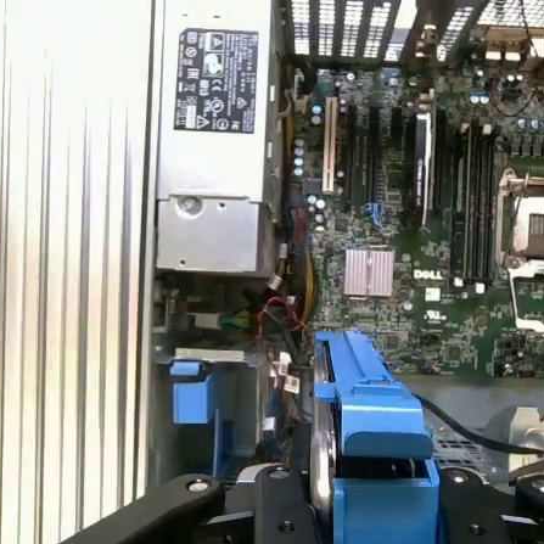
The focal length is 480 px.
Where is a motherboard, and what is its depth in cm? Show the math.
Pixel: (469, 216)
Opposite edges: (460, 374), (464, 64)
Apparent size = sqrt((464 - 460)^2 + (374 - 64)^2) = 310 px
Physical size ≈ 28.9 cm
Depth = focal length * physical size / apparent size = 480 * 28.9 / 310 = 44.7 cm
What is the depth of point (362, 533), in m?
0.091
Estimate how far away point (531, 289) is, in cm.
44.4
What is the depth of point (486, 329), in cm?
44.4
